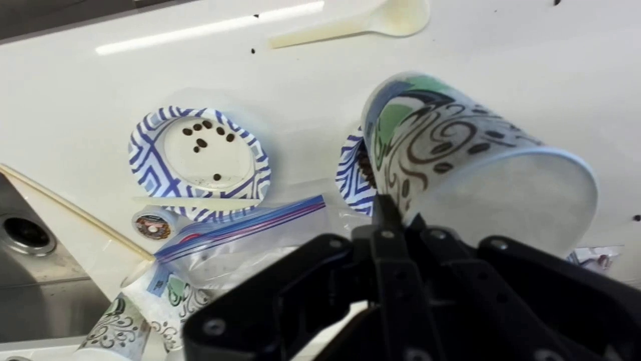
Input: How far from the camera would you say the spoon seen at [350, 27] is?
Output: 33.9 centimetres
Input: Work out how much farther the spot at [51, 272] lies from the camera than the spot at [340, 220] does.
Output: 37.7 centimetres
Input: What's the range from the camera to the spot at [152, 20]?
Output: 34.3 centimetres
